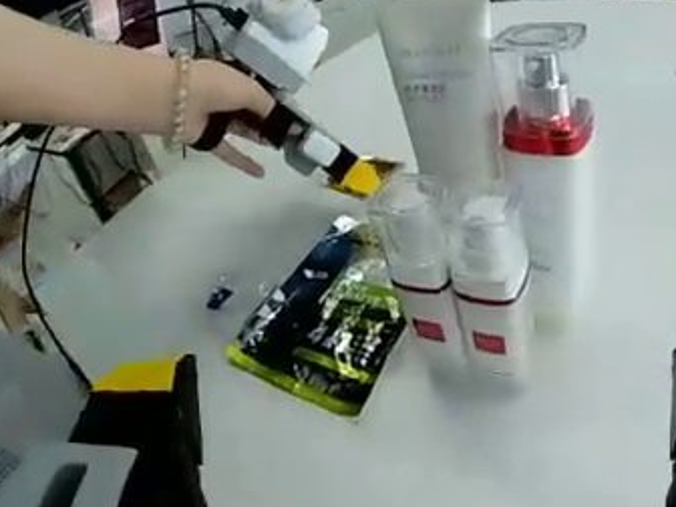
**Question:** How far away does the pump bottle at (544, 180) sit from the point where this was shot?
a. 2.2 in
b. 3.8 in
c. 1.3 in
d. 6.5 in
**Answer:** d

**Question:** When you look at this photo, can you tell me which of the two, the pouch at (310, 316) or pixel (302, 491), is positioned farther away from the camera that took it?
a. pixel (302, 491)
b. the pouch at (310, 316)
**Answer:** b

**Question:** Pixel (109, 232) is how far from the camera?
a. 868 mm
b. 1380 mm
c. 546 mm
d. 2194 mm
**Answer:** c

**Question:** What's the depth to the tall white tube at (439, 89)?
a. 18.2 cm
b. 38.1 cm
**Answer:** a

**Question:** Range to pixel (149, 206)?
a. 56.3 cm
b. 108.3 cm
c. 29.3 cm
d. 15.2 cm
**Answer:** a

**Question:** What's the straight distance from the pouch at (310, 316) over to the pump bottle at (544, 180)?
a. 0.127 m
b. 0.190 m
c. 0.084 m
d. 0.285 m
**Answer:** b

